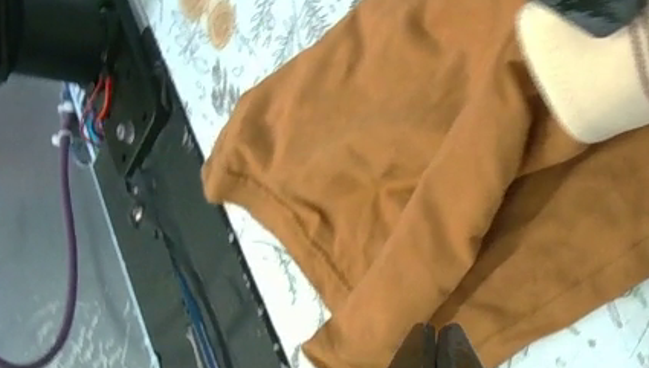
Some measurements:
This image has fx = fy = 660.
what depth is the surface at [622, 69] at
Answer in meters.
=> Approximately 0.149 meters.
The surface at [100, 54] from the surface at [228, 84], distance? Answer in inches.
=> Somewhere around 5.5 inches.
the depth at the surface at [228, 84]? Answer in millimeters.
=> Approximately 400 millimeters.
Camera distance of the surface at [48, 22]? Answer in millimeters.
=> 472 millimeters, roughly.
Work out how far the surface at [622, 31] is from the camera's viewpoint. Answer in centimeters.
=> About 14.5 centimeters.
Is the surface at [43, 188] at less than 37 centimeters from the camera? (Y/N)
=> N
